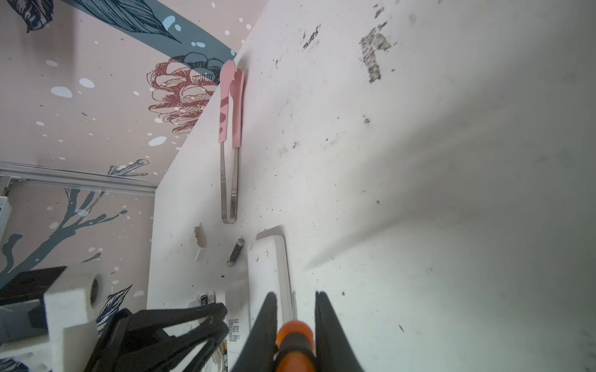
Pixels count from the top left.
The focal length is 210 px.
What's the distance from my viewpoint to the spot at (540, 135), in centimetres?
10.0
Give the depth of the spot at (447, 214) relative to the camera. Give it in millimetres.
123
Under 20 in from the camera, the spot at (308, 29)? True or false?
true
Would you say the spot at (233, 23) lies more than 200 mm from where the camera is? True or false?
true
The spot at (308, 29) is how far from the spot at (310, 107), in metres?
0.093
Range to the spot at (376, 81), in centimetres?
16.9
